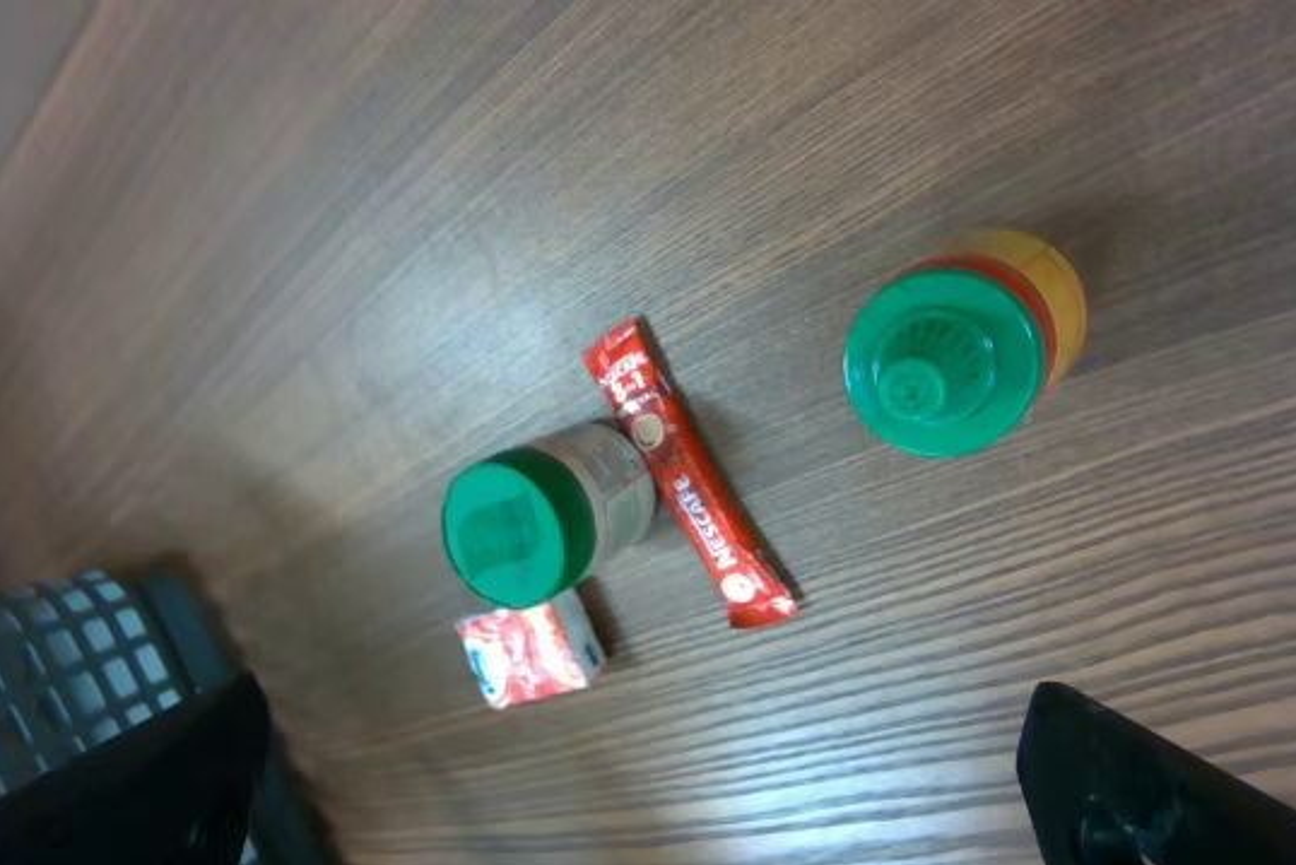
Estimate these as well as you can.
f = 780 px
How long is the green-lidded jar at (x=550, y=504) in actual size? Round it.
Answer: Roughly 10 cm at its longest.
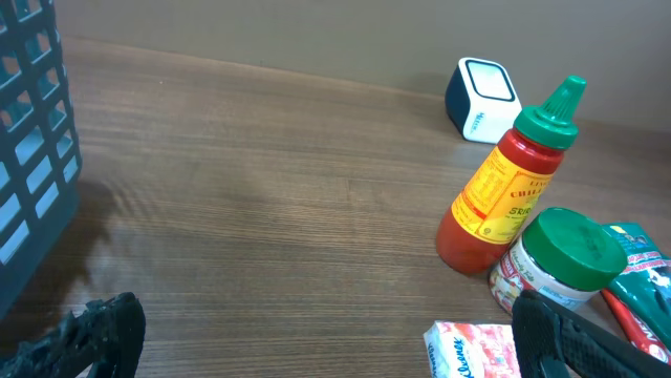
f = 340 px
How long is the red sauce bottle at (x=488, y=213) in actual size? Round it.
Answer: Roughly 18 cm at its longest.
